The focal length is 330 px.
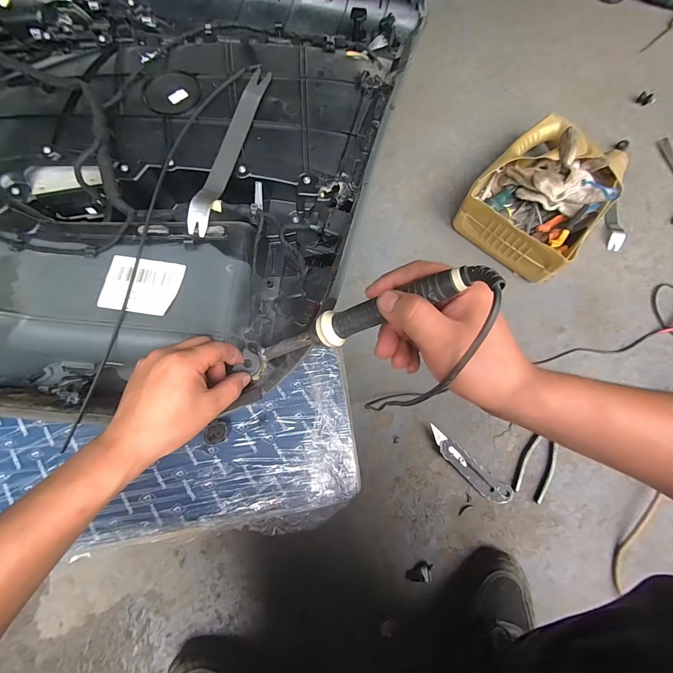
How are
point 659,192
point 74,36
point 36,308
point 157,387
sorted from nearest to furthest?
point 157,387 < point 36,308 < point 74,36 < point 659,192

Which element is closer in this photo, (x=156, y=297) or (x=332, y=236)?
(x=156, y=297)

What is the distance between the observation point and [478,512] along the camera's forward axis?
525mm

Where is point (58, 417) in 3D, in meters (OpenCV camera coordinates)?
(-0.272, 0.080, 0.321)

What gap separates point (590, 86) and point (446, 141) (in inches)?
14.37

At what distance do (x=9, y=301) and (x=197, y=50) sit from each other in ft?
1.26

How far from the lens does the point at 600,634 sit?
208 mm

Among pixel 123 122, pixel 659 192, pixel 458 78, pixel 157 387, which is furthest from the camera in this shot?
pixel 458 78

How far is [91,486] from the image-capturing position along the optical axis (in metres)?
0.23

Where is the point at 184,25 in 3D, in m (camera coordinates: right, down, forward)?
(-0.211, -0.432, 0.455)

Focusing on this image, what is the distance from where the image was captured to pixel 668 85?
73.9cm

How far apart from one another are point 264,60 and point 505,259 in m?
0.49

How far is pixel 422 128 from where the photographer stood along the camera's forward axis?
0.70 meters

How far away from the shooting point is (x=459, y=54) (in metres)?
0.76

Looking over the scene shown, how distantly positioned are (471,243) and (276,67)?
428 millimetres

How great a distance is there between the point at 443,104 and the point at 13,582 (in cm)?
94.8

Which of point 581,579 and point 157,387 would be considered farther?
point 581,579

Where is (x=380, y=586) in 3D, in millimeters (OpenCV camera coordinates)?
(68, 382, 501)

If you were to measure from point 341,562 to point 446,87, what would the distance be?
0.97 m

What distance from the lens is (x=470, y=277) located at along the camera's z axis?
20.2 centimetres

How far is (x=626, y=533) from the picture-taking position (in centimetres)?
51.9

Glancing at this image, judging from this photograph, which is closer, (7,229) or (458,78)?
(7,229)

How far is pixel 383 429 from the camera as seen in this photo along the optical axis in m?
0.56
